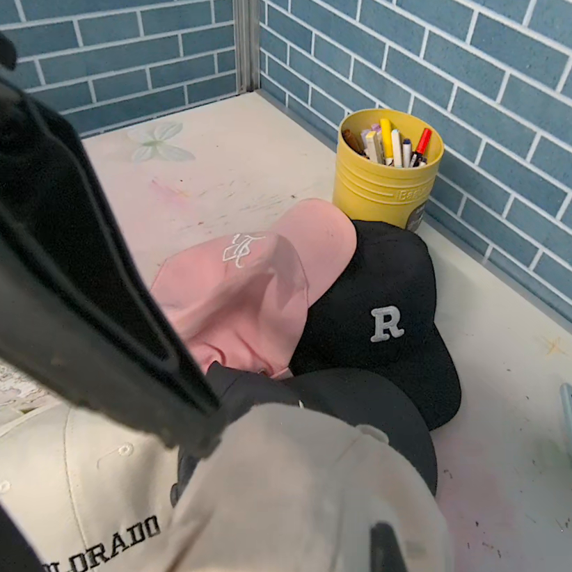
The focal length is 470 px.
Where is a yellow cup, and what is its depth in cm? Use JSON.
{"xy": [376, 193], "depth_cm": 50.0}
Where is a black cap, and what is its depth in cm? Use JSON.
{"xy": [371, 328], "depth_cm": 45.2}
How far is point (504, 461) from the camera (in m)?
0.46
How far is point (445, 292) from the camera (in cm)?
60.1
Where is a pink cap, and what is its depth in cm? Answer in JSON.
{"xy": [236, 288], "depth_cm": 40.3}
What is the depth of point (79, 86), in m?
0.73
